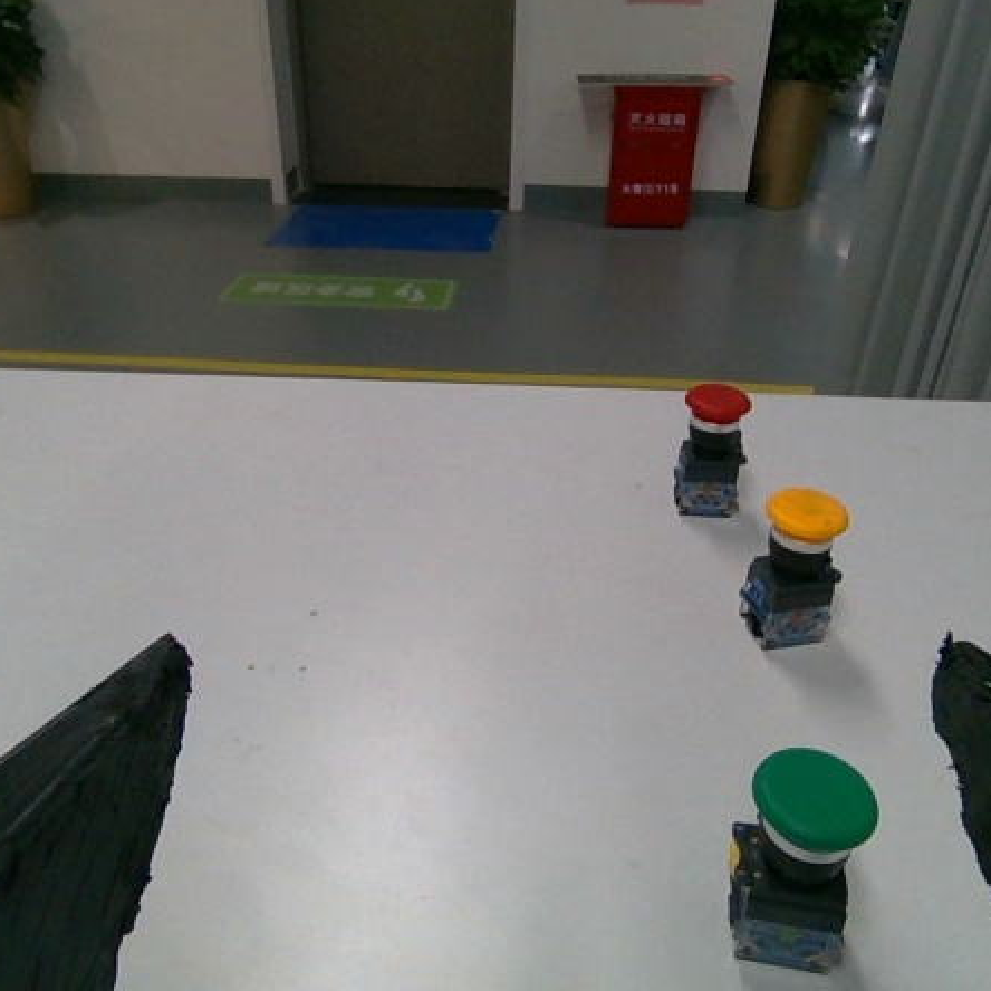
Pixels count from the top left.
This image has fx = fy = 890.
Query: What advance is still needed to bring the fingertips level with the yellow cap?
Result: 0.268 m
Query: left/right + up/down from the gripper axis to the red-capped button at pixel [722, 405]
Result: right by 0.134 m and down by 0.156 m
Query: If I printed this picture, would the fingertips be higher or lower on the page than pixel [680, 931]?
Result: higher
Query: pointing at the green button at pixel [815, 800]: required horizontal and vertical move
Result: right by 0.096 m and down by 0.154 m
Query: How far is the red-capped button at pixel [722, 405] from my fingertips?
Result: 0.436 m
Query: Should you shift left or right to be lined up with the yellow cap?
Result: right
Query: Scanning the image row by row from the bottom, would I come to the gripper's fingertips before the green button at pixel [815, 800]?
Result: no
